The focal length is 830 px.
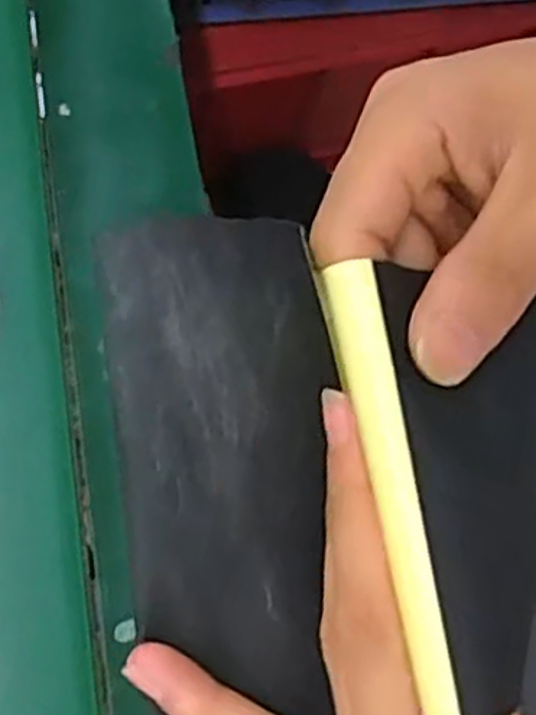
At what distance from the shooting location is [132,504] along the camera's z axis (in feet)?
0.801

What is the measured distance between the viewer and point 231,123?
98.3 centimetres

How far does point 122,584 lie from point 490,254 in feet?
0.442

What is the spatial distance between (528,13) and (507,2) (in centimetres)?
2.6

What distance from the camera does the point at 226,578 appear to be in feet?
0.814

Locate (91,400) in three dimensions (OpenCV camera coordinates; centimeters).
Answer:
(-5.4, 1.3, 25.5)

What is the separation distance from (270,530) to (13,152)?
14.7 cm

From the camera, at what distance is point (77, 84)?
0.278 metres

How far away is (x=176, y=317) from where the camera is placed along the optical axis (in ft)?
0.850

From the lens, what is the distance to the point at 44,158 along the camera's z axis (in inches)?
10.66

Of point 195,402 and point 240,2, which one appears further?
point 240,2

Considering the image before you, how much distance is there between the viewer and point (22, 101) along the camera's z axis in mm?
272

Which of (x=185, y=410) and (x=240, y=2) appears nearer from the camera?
(x=185, y=410)

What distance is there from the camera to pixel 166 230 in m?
0.263

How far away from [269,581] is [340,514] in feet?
0.135

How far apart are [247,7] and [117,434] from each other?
64.8cm

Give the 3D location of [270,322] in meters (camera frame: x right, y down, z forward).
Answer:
(0.000, -0.012, 0.272)

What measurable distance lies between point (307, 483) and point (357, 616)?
54mm

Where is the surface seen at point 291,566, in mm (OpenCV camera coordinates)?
(5, 58, 256)

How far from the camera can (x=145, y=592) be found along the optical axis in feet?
0.786
